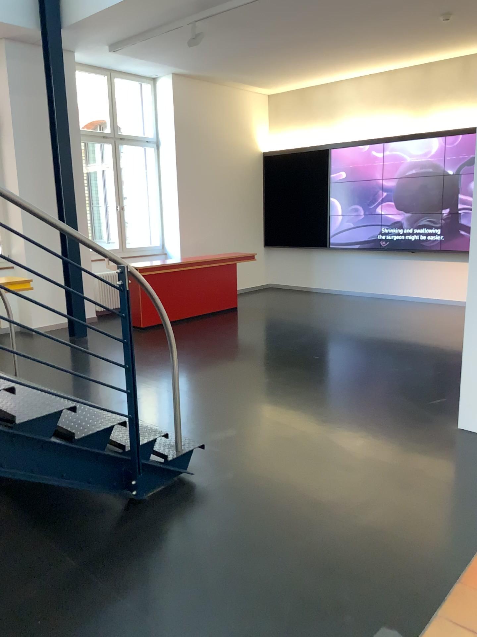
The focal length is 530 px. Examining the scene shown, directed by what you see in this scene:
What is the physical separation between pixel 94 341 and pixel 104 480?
76 centimetres

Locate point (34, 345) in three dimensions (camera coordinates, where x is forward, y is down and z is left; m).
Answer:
(2.37, 0.15, 0.91)

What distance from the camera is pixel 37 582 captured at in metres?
2.36

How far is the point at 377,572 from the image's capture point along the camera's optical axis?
2.39 m

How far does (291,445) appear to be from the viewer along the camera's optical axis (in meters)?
3.67

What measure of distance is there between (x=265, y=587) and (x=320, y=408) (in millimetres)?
2114

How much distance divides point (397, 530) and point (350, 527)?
24 centimetres

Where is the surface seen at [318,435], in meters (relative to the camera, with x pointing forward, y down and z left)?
(3.81, 0.89, -0.58)

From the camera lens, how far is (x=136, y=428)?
9.60 feet

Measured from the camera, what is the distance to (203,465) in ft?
11.2

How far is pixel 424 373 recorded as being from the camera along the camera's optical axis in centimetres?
500

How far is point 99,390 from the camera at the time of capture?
8.71 ft

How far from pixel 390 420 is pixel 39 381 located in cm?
265

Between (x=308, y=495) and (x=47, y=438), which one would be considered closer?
(x=47, y=438)

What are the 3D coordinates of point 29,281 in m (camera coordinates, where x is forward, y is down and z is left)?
(2.29, -0.13, 0.90)

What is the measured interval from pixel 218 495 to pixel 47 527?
0.93 metres

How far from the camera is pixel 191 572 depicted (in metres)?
2.41

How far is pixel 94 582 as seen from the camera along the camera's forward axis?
2359mm

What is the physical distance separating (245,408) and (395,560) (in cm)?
203
